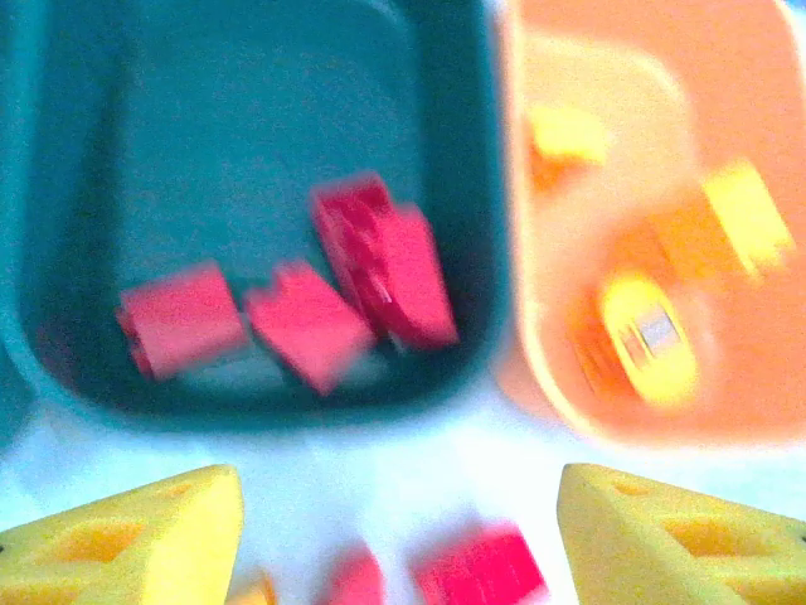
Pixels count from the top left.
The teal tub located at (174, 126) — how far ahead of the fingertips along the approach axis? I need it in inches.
6.8 inches
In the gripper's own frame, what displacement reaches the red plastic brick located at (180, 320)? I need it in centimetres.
8.6 centimetres to the left, 2.0 centimetres down and 10.6 centimetres forward
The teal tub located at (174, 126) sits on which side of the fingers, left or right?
left
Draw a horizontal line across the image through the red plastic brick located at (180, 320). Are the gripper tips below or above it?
below
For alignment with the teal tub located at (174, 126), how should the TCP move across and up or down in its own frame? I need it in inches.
4.1 inches to the left and 1.8 inches up
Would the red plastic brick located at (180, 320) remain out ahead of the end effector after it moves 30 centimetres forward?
no
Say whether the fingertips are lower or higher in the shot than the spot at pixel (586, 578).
higher
